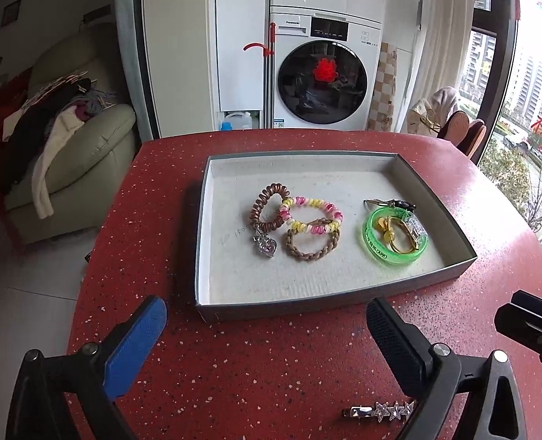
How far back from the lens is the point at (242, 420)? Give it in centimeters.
Approx. 13.0 cm.

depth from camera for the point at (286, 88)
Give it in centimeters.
Approx. 113.7 cm.

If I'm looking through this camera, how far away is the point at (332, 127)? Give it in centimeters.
Approx. 131.7 cm.

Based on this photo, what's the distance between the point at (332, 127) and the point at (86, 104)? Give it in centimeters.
Approx. 129.2 cm.

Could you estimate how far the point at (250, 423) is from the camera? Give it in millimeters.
Approx. 128 mm.

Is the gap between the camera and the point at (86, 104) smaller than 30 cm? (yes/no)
No.

